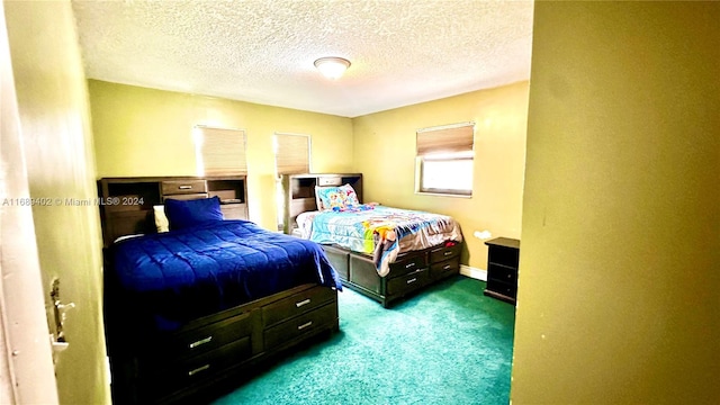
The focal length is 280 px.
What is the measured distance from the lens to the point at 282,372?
1.93m

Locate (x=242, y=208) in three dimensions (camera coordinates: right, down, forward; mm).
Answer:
(-1564, 82, 3777)

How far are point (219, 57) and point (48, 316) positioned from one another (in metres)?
2.46

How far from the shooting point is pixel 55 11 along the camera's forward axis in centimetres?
95

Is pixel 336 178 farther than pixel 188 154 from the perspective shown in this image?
Yes

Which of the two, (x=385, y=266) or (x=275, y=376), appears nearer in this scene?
(x=275, y=376)

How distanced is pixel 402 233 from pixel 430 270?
70 cm

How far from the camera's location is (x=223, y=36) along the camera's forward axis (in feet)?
6.47

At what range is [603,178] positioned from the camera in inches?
21.6

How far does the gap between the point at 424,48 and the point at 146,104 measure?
9.87 ft

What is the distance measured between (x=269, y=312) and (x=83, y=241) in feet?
3.89

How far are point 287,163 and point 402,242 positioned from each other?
2.27 meters

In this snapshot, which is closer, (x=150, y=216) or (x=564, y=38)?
(x=564, y=38)

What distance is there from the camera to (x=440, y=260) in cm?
343

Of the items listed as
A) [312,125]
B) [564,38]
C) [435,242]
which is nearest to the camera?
[564,38]

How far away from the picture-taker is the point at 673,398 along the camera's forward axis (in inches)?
19.8

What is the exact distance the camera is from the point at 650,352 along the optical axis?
20.4 inches

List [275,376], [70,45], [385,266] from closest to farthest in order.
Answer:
[70,45] → [275,376] → [385,266]

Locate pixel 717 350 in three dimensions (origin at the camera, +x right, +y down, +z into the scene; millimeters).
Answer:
(583, 241, 463)

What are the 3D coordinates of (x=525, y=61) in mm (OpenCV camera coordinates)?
(1465, -1247, 2508)

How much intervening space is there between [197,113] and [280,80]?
4.24 ft

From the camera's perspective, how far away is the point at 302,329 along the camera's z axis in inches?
85.8

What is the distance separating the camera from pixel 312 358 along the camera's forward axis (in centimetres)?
209
